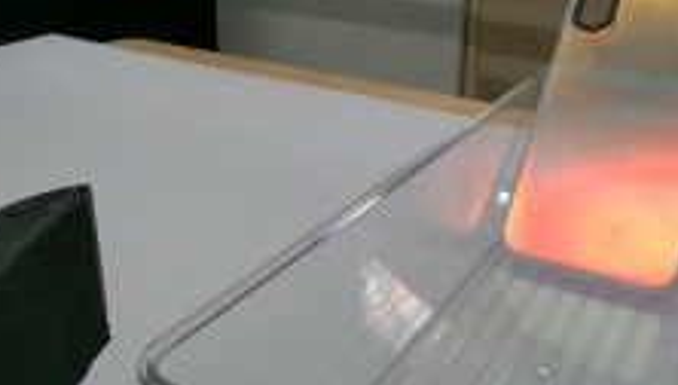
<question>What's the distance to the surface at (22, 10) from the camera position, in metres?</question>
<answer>around 1.302 metres</answer>
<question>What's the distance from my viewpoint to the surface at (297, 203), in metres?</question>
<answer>around 0.348 metres</answer>
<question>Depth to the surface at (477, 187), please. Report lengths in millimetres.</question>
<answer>around 262 millimetres</answer>
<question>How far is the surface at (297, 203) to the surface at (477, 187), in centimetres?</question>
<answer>around 11.5 centimetres</answer>
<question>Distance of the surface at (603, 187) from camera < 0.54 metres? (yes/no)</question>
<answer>yes</answer>
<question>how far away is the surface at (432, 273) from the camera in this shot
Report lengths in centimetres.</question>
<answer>around 24.6 centimetres</answer>
